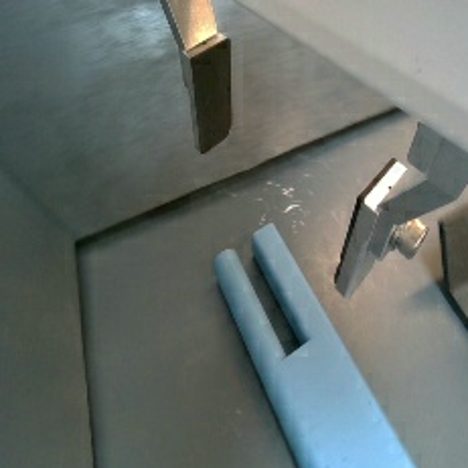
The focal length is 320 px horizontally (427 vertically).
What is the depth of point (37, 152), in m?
0.243
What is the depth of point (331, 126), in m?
0.299
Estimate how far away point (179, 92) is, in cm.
26.4
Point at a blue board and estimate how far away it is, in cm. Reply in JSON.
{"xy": [351, 462], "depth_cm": 16.7}
